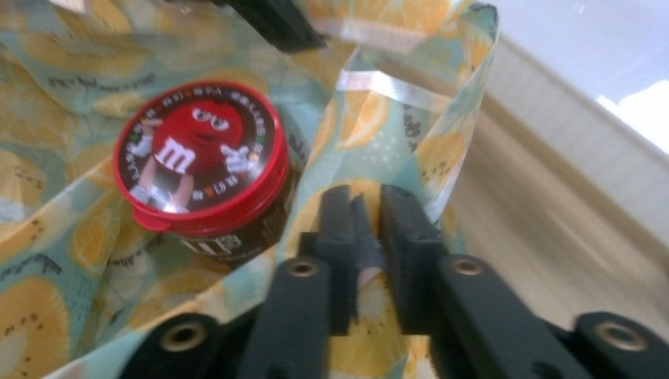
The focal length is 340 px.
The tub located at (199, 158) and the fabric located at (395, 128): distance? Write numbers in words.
Sixty-nine millimetres.

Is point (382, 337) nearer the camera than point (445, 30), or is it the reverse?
Point (382, 337).

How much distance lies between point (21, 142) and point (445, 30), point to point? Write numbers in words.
Two hundred eleven millimetres.

